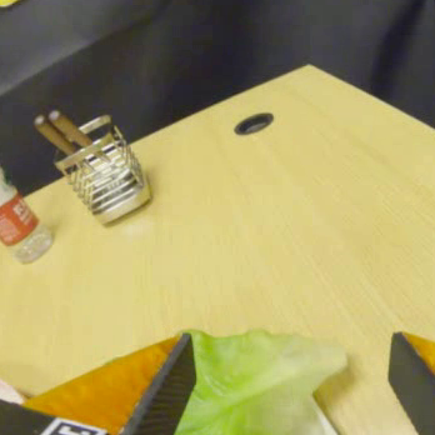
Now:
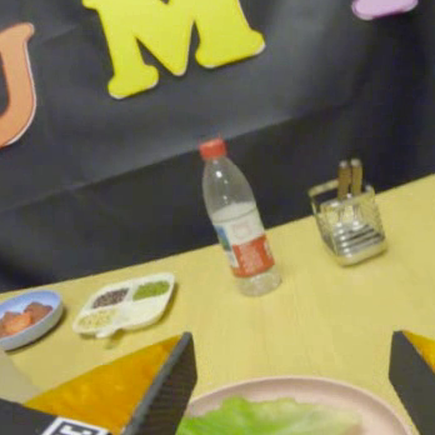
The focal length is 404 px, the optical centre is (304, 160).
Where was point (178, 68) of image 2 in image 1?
out of view
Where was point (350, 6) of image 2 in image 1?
out of view
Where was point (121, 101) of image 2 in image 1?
out of view
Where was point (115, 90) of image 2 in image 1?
out of view
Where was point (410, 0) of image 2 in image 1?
out of view
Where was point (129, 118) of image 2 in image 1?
out of view
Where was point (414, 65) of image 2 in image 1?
out of view
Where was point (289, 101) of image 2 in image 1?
[86, 26]
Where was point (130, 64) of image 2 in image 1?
out of view
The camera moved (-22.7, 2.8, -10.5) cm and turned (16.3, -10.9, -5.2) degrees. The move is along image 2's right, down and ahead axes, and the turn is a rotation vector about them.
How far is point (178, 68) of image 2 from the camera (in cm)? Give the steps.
Match in image 1: out of view, so can't triangulate
Depth ~ 82.7 cm
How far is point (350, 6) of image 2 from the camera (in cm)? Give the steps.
Match in image 1: out of view, so can't triangulate
Depth ~ 86.4 cm
